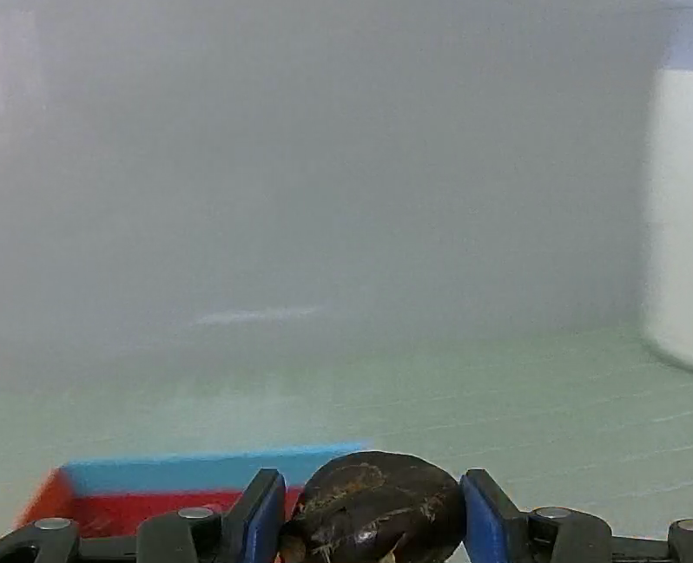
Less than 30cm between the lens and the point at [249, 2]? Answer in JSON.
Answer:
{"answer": false}
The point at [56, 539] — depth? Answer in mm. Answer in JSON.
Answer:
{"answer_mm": 87}
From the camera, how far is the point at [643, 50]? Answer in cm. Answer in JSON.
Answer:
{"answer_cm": 44.0}
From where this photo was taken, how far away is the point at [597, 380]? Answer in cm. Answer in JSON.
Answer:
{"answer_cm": 41.5}
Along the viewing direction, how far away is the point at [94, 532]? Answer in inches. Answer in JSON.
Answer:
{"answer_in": 12.1}
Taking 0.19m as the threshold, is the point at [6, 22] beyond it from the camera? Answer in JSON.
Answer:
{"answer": true}
